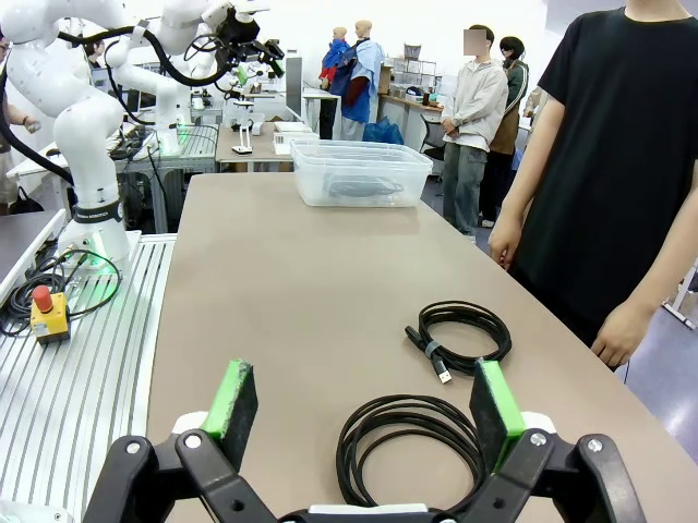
point (326, 441)/point (32, 264) farther from lens: point (32, 264)
point-to-point distance point (423, 295)–point (350, 403): 10.1 inches
Euclidean distance point (32, 264) to point (326, 441): 35.1 inches
z offset point (358, 166) from point (350, 403): 17.2 inches
depth reading for point (275, 192): 38.0 inches
point (39, 452) camera range: 15.7 inches
depth at point (423, 295): 24.2 inches
